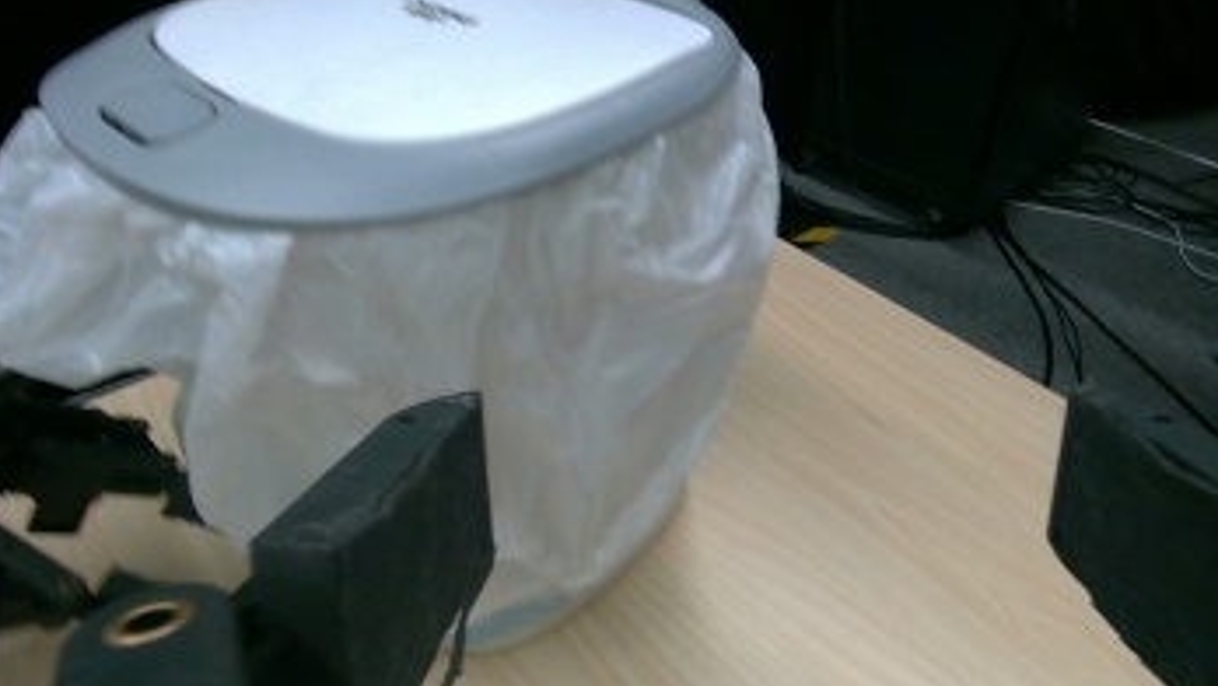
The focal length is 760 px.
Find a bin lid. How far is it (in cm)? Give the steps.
Pixel: (376, 92)
Opposite edges: (58, 131), (735, 46)
Apparent size = √((735 − 58)² + (131 − 46)²) = 682 px
Actual size ≈ 20.7 cm
Depth = focal length × actual size ÷ apparent size = 760 × 20.7 ÷ 682 = 23.1 cm
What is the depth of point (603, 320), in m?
0.244
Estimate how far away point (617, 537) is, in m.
0.312
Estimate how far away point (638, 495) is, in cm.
31.0
